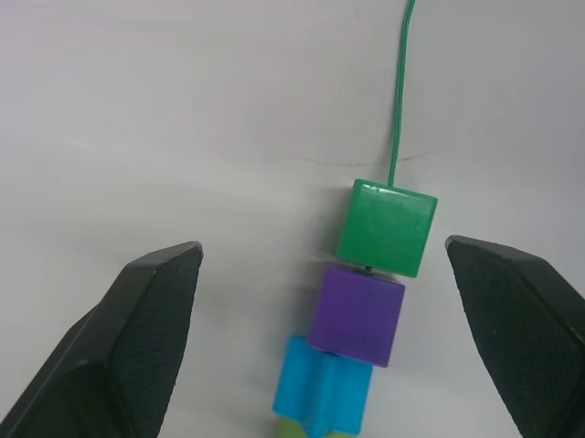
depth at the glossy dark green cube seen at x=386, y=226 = 12 cm
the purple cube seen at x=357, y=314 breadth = 3 cm
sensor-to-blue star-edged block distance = 13 cm
